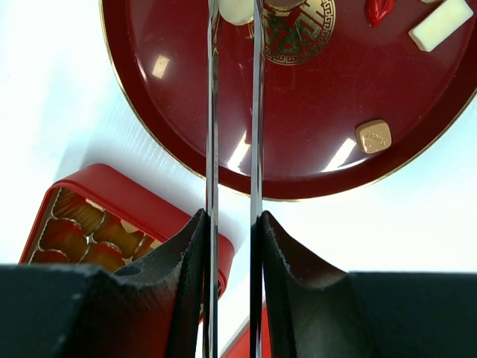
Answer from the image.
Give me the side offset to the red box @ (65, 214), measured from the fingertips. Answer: 165 mm left
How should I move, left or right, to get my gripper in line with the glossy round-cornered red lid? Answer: right
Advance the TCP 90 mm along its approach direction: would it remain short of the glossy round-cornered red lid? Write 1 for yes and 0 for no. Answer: 1
